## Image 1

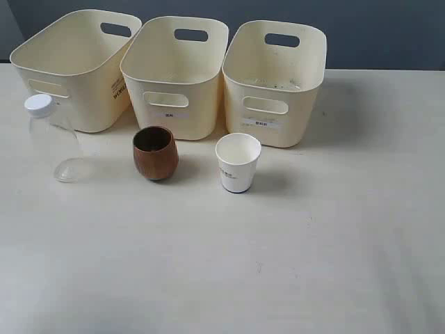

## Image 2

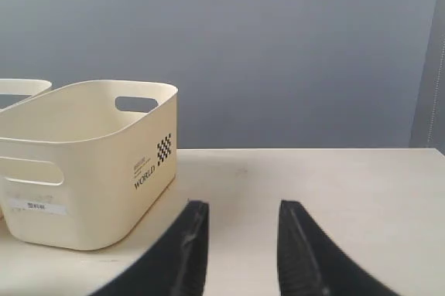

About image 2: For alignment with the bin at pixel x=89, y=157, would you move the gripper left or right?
left
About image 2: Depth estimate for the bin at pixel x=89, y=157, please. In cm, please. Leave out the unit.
39.4
